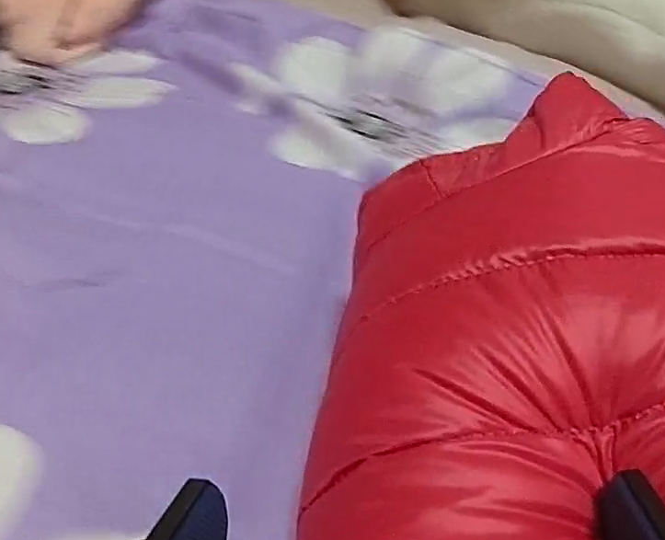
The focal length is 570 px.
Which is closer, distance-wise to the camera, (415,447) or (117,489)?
(415,447)

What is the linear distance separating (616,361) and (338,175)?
9.12 inches

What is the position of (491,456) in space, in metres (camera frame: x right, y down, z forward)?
(0.031, 0.037, 0.103)

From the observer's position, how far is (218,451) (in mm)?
166

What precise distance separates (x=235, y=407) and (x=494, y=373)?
0.10m

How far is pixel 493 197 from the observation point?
0.510 feet

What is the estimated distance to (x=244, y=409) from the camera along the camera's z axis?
0.18 metres

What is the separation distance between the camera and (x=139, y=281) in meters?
0.22

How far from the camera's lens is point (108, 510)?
141mm

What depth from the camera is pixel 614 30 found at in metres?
0.41

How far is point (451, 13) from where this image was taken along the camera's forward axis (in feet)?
1.69

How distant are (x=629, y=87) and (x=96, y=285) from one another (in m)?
0.45

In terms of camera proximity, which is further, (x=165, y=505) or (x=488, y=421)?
(x=165, y=505)

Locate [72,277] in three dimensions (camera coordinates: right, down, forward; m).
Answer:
(-0.110, 0.001, 0.218)

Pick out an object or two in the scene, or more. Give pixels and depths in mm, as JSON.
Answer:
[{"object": "white plush toy", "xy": [649, 10], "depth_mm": 395}]

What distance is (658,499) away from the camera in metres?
0.08

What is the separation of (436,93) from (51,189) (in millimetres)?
289

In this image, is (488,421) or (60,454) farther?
(60,454)
